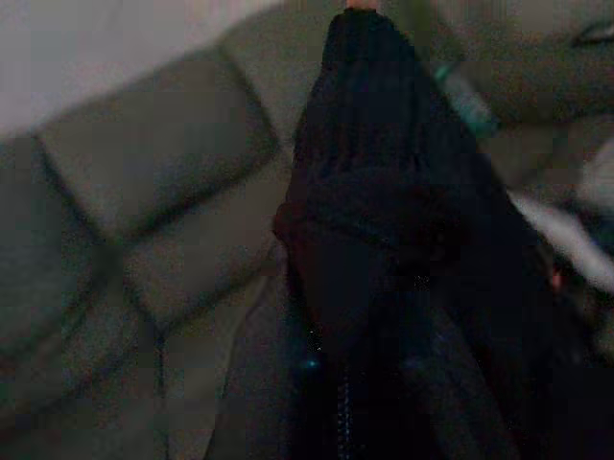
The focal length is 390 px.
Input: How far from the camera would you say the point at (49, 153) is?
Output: About 33.3 inches
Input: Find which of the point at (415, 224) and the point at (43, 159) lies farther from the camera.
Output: The point at (43, 159)
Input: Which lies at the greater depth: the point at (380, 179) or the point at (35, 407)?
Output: The point at (35, 407)
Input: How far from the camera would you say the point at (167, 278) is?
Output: About 35.2 inches
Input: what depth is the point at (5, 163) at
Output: About 32.1 inches
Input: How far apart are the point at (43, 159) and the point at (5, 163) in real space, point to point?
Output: About 2.7 inches
